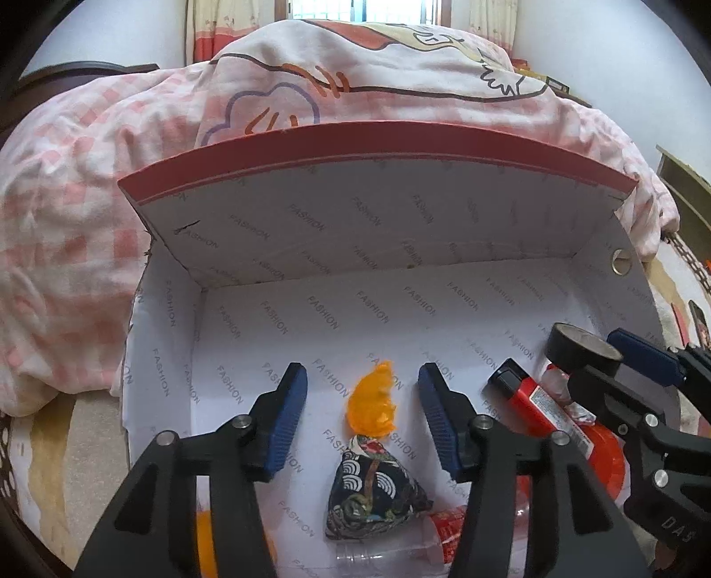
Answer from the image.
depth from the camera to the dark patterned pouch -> From where the picture was taken, the dark patterned pouch is about 75mm away.
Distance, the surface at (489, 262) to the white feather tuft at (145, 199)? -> I'd need a view that shows the white feather tuft, and this one doesn't.
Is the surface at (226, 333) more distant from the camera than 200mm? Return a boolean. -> False
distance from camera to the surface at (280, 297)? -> The scene depth at the surface at (280, 297) is 145mm.
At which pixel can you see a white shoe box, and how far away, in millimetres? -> (249, 311), 140mm
